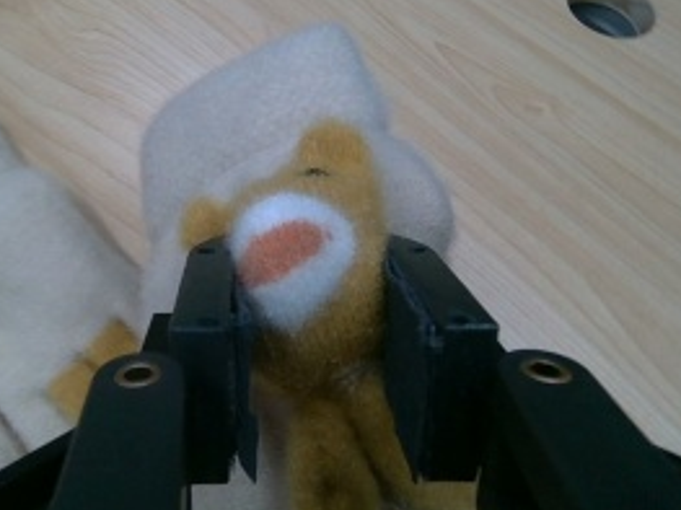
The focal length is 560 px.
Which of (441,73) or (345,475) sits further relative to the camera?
(441,73)

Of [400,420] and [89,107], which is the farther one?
[89,107]

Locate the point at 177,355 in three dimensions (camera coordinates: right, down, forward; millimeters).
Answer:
(-20, 13, 68)

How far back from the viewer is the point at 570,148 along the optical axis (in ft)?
0.968

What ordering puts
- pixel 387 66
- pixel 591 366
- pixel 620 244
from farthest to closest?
pixel 387 66 > pixel 620 244 > pixel 591 366

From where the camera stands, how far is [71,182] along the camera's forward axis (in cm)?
24.2

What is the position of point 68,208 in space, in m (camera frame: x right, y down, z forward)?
(-0.107, -0.018, 0.210)

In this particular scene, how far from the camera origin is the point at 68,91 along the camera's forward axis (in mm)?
263

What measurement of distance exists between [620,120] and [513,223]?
0.301ft

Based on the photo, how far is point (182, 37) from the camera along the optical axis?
290 millimetres

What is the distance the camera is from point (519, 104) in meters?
0.303

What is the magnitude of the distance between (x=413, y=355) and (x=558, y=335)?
19.3cm

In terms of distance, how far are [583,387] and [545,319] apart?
194mm

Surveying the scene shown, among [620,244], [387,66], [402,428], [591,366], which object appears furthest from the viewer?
[387,66]

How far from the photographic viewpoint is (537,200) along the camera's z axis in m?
0.279

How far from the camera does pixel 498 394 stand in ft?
0.227

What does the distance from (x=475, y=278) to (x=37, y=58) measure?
24.1 cm

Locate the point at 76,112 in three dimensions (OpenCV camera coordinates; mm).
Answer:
(-129, -70, 259)

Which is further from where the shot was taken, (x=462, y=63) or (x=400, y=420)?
(x=462, y=63)

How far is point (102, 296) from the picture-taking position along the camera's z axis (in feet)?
0.664

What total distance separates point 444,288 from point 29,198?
18.3 cm

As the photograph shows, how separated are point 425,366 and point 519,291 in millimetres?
196

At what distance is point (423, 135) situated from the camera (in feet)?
0.935
